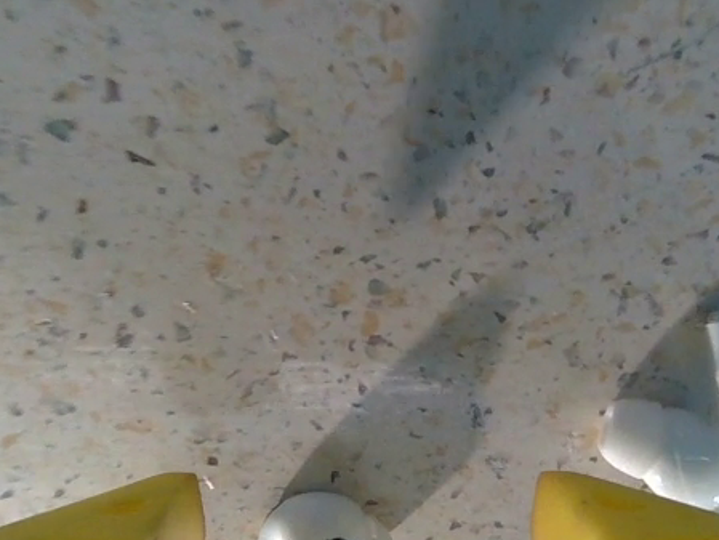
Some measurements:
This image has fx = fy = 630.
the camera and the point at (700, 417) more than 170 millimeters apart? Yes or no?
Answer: no
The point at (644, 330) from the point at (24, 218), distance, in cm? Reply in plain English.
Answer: The Euclidean distance from the point at (644, 330) to the point at (24, 218) measures 10.0 centimeters.
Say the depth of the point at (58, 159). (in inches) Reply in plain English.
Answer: The depth of the point at (58, 159) is 3.6 inches.
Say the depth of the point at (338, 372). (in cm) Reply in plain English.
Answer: The distance between the lens and the point at (338, 372) is 10.5 centimeters.
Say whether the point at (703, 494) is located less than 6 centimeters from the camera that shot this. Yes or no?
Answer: no
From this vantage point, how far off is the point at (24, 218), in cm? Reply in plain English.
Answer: Looking through the camera, the point at (24, 218) is about 9.6 centimeters away.
